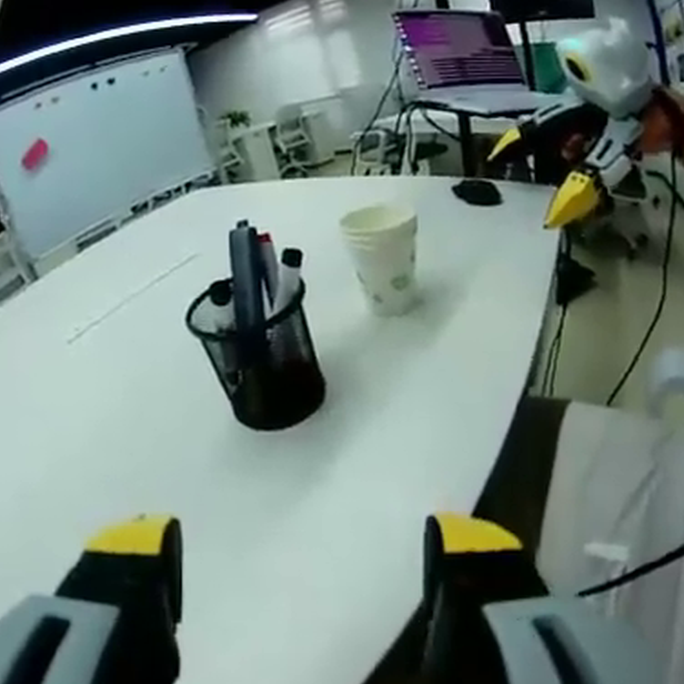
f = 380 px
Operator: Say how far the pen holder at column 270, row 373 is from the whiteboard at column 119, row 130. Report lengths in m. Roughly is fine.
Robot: ~1.40 metres
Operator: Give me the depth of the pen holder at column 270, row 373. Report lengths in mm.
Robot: ~262 millimetres
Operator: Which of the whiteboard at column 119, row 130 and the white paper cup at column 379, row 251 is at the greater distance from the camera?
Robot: the whiteboard
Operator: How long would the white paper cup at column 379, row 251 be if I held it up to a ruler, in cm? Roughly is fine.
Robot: ~11 centimetres
